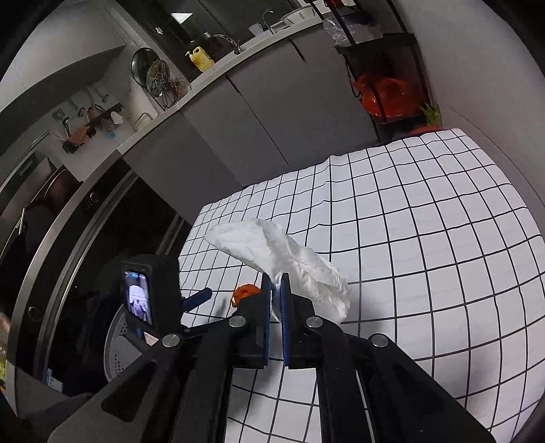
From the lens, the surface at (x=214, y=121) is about 1.009 m away.
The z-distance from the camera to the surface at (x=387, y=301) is 0.187 m.
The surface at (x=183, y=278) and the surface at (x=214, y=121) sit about 0.933 m from each other.
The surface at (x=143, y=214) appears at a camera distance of 0.721 m.
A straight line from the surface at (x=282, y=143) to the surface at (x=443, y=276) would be 1.057 m long.
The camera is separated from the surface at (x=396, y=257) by 0.209 m.
